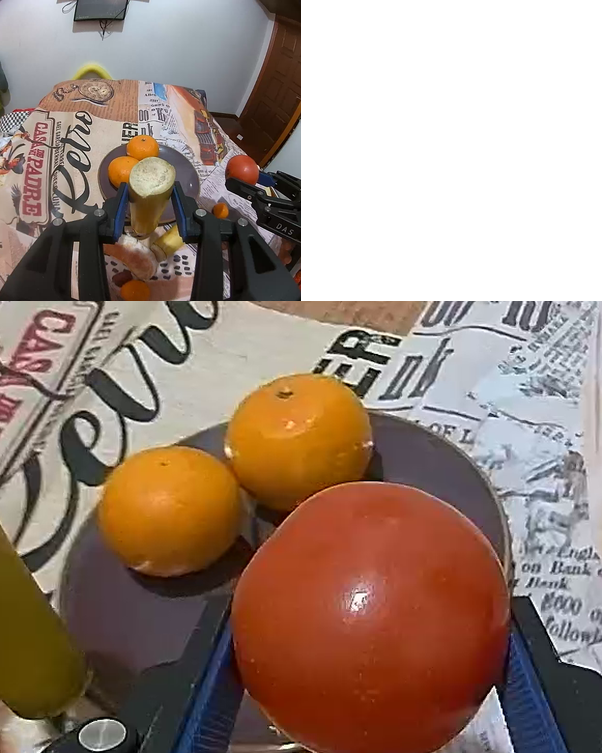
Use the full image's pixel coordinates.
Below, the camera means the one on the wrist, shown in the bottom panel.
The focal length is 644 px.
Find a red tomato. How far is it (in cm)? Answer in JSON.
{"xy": [374, 602], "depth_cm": 9.1}
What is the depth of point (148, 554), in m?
0.254
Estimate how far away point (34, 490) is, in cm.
32.9
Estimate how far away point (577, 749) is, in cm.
7.4
